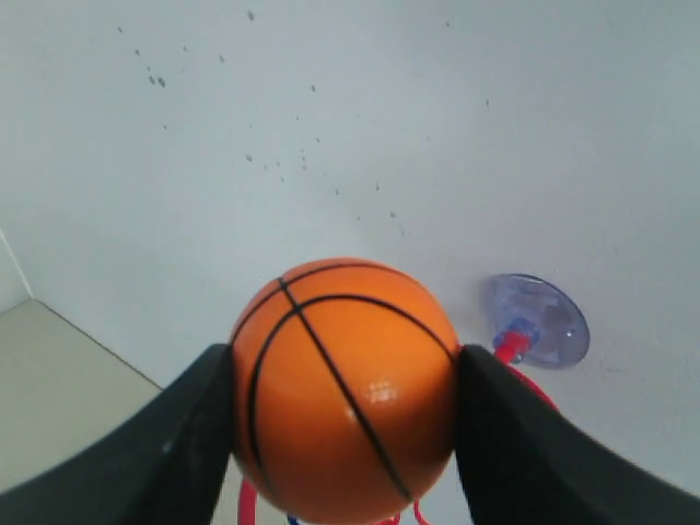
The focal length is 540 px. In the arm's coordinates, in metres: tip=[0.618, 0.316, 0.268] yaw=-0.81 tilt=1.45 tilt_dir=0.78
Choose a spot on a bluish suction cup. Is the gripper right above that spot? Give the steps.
Bluish suction cup: pixel (526, 305)
Spot straight below the gripper: (345, 383)
Gap right in the picture ≈ 0.060 m
Gap up in the picture ≈ 0.074 m
Picture right, in the arm's axes = (cos(yaw), sin(yaw)) = (cos(-0.81), sin(-0.81)) = (0.689, -0.724)
Picture up, in the arm's axes = (-sin(yaw), cos(yaw)) = (0.724, 0.689)
Move = gap right × picture right + gap up × picture up = 0.060 × (0.689, -0.724) + 0.074 × (0.724, 0.689) = (0.095, 0.008) m
New position = tip + move = (0.618, 0.316) + (0.095, 0.008) = (0.713, 0.324) m
Distance to move = √(0.095² + 0.008²) = 0.095 m
Lined up (within 0.02 m)? 0.095 ≥ 0.02, so no
